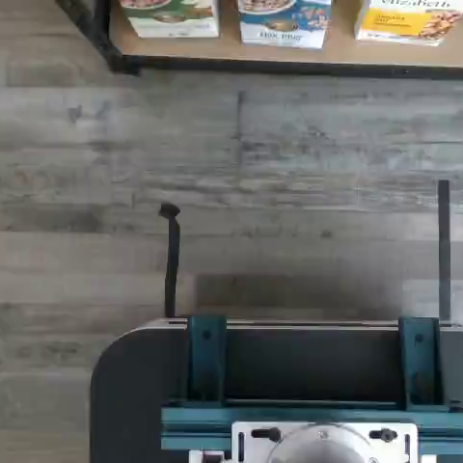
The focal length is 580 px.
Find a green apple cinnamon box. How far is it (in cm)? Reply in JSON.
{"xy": [155, 18], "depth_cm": 91.6}
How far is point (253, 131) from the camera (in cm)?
99.9
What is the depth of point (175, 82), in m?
0.997
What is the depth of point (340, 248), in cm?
100.0
